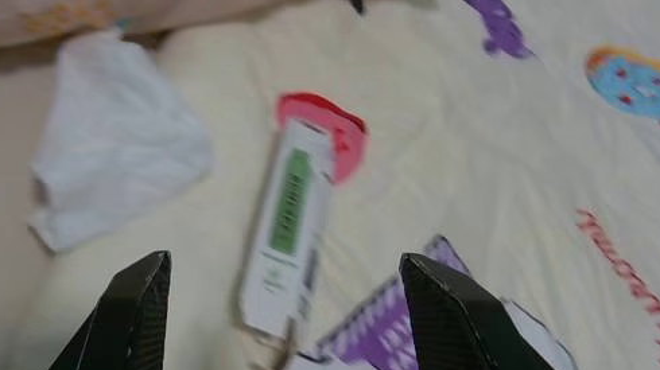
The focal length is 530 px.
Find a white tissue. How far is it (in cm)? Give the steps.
Location: (124, 147)
Endpoints: (33, 168), (174, 88)
Size in pixels = √((174 - 33)² + (168 - 88)²) = 162 px
Actual size ≈ 9.2 cm
Depth = focal length · actual size / size in pixels = 530 · 9.2 / 162 = 30.1 cm
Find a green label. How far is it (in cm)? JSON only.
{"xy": [298, 171], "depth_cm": 32.4}
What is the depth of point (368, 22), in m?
0.439
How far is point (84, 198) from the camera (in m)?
0.269
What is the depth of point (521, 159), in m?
0.453
